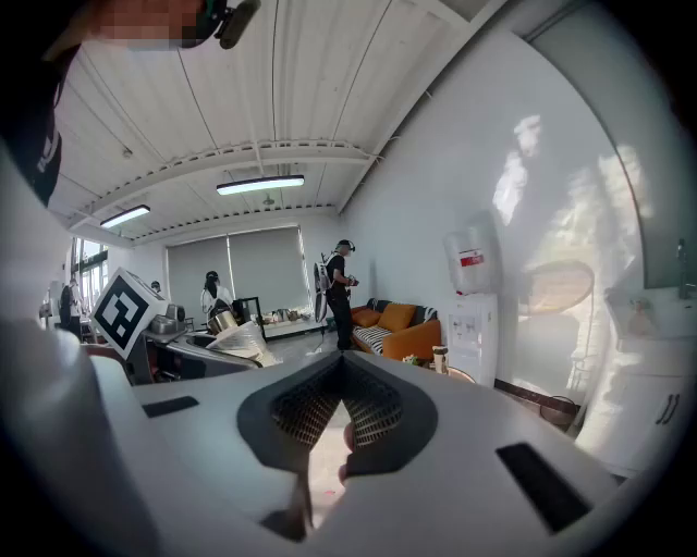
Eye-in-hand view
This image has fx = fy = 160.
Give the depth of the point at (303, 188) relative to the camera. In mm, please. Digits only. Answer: 2814
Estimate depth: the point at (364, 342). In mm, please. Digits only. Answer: 1862
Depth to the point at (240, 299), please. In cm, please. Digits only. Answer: 247.4
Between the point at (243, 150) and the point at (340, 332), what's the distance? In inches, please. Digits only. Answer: 108.0
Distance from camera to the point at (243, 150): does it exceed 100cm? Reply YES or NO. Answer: YES
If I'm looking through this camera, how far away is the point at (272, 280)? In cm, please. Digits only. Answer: 352.6
